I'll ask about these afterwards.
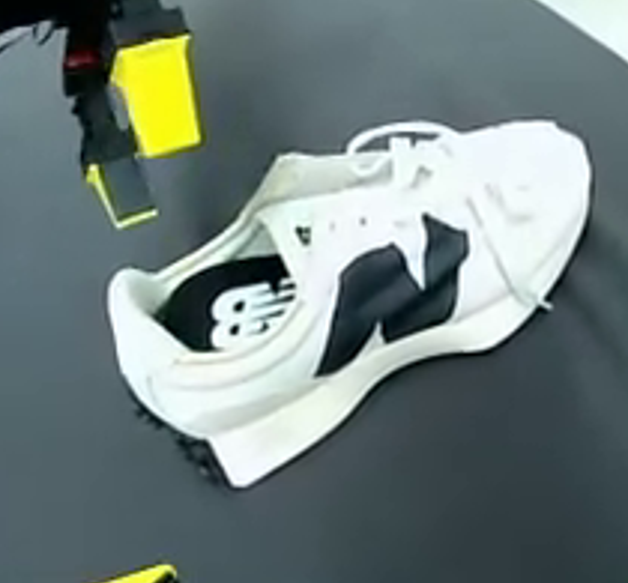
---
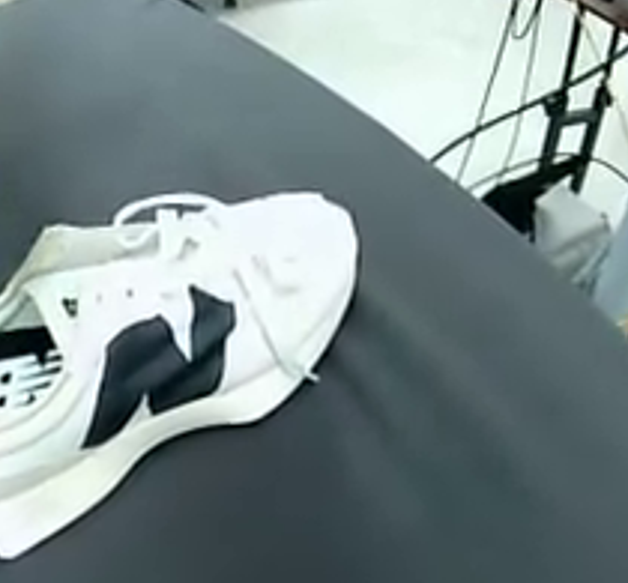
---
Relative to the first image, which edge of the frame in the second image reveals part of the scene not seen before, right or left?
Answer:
right
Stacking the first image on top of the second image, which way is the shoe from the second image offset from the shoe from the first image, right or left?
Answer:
left
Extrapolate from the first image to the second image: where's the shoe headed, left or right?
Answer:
left
